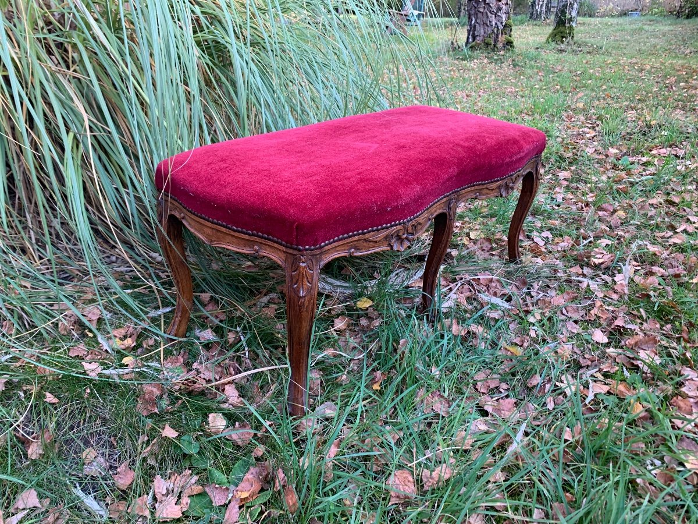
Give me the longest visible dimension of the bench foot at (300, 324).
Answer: about 0.37 m
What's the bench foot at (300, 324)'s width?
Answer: about 0.06 m
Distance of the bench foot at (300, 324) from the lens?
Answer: about 1.61 m
